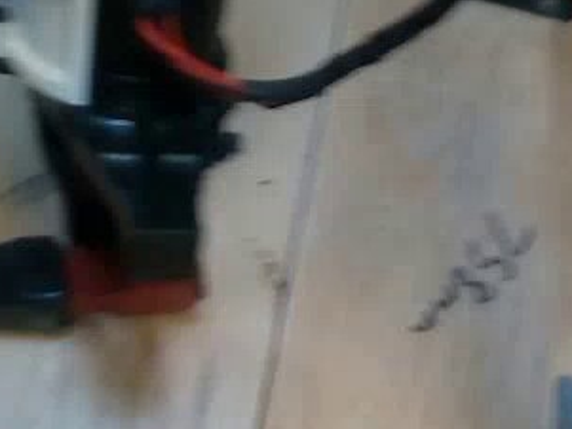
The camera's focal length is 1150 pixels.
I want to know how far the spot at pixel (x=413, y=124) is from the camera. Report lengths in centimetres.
The camera is 47.7 centimetres from the spot at pixel (x=413, y=124).

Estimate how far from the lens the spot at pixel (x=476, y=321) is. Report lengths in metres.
The camera is 0.428 metres from the spot at pixel (x=476, y=321).

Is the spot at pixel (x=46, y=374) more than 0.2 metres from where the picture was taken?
Yes.

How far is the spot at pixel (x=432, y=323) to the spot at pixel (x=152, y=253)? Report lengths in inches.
About 5.6 inches.

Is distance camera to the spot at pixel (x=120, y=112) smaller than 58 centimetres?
Yes.

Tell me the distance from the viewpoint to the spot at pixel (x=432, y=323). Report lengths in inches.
Somewhere near 16.7 inches.

